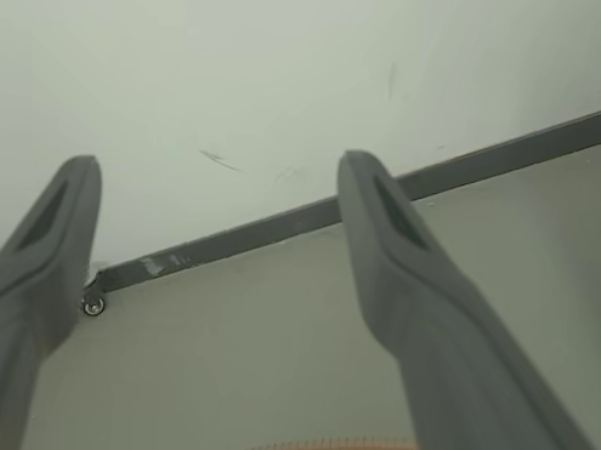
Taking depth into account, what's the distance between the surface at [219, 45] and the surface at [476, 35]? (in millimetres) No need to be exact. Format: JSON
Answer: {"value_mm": 303}
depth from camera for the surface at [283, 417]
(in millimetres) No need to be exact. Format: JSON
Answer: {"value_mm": 734}
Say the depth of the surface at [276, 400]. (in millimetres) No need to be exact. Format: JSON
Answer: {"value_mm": 755}
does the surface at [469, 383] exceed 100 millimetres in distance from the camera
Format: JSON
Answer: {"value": false}
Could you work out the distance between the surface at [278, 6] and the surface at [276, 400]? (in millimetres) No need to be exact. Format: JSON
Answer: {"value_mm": 479}
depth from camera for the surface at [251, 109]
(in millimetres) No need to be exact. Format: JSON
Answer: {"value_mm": 806}
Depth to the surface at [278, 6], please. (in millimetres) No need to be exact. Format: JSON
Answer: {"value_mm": 716}
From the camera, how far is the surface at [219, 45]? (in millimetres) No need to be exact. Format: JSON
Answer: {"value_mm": 749}
